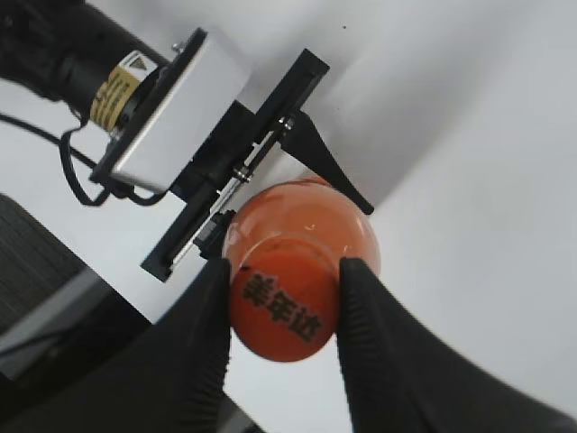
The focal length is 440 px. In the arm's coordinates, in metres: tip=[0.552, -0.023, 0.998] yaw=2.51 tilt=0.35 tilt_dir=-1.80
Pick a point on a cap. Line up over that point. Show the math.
Cap: at (283, 302)
Going straight down, the gripper lands at: (286, 293)
Gap right in the image: about 0.001 m
Gap up in the image: about 0.002 m
Image right, in the arm's axes = (cos(yaw), sin(yaw)) = (cos(2.51), sin(2.51)) = (-0.807, 0.590)
Image up, in the arm's axes = (-sin(yaw), cos(yaw)) = (-0.590, -0.807)
Move = gap right * image right + gap up * image up = 0.001 * (-0.807, 0.590) + 0.002 * (-0.590, -0.807) = (-0.002, -0.001) m
New position = tip + move = (0.552, -0.023) + (-0.002, -0.001) = (0.550, -0.024) m
Distance to move = sqrt((-0.002)^2 + (-0.001)^2) = 0.002 m
Lined up before moving (within 0.02 m)? 0.002 < 0.02, so yes
